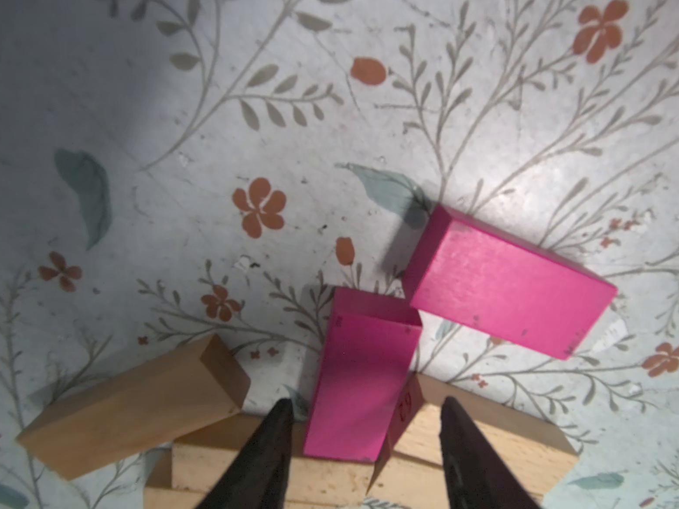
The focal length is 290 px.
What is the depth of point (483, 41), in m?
0.076
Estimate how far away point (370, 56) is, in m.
0.076
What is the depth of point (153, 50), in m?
0.073
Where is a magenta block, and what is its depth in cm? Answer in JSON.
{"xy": [482, 278], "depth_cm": 8.6}
